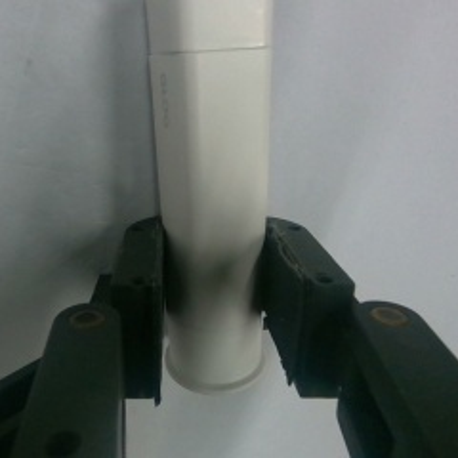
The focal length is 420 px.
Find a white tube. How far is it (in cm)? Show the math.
Position in the image: (212, 220)
Edges: (159, 196), (268, 196)
Apparent size = 268 - 159 = 109 px
Actual size ~ 2.2 cm
Depth = focal length * actual size / apparent size = 420 * 2.2 / 109 = 8.5 cm
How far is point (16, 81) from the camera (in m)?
0.082
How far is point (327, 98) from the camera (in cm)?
11.1
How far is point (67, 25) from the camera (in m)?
0.081
